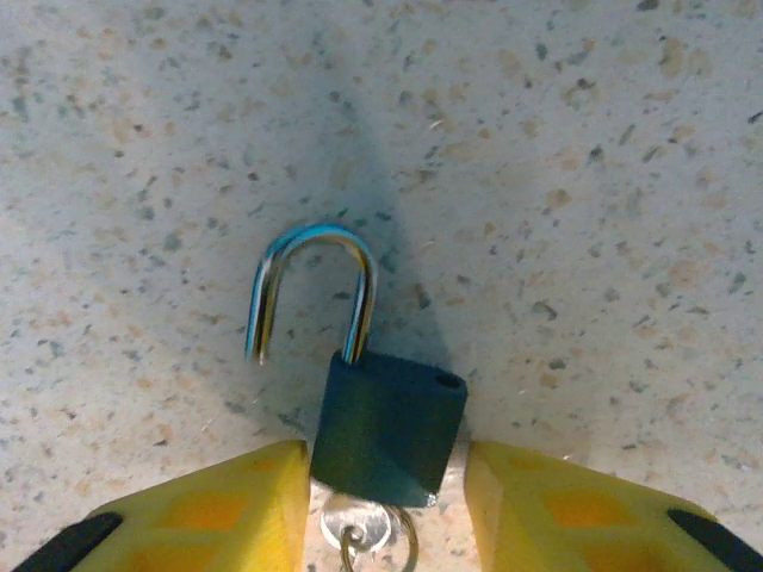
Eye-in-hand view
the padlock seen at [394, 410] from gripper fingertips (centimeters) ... 2.1
